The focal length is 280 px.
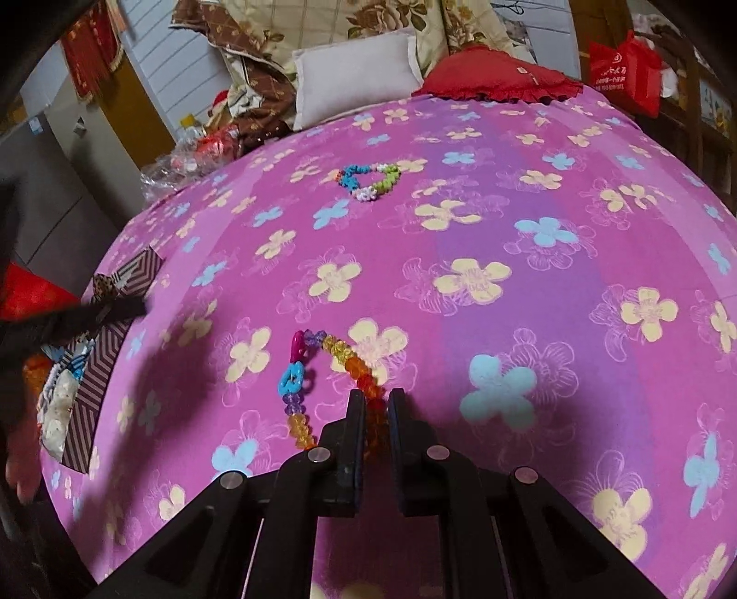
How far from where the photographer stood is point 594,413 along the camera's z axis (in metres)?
0.094

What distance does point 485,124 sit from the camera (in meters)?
0.305

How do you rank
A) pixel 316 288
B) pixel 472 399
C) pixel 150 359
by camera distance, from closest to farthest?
pixel 472 399 < pixel 316 288 < pixel 150 359

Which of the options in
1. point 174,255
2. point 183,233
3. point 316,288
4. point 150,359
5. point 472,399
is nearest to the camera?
point 472,399

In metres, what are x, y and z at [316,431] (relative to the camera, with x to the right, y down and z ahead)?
(-0.027, 0.052, 0.131)

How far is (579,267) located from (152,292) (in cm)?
44.7

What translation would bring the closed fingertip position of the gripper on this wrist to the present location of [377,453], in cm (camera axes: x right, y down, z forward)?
(0.2, 1.8, -1.5)

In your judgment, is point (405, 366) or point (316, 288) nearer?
point (405, 366)

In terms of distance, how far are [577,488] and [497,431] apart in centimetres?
4.7

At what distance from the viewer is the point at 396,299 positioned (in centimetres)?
16.5

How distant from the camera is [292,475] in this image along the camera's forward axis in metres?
0.066

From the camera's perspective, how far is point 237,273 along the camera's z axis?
0.238 metres

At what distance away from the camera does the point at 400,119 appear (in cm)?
38.6

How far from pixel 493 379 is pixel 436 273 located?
2.96 inches

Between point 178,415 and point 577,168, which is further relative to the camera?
point 577,168

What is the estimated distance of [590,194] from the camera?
17.1 cm

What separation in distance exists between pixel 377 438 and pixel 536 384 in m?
0.076

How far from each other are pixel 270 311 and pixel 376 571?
6.76 inches

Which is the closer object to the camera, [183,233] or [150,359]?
[150,359]

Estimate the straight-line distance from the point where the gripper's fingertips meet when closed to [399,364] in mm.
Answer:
24

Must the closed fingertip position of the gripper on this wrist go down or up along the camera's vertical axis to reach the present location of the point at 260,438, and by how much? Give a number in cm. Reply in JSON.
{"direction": "down", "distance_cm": 2.4}

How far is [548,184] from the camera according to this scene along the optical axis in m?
0.192

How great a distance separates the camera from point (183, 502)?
0.403ft

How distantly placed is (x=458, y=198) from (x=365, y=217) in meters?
0.079

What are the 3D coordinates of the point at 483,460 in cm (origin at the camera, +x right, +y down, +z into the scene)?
(4.6, 5.5, 10.2)

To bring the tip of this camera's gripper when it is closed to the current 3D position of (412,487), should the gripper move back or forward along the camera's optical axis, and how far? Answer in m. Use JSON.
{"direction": "back", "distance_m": 0.064}

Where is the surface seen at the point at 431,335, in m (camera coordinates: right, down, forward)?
(0.031, 0.005, 0.144)
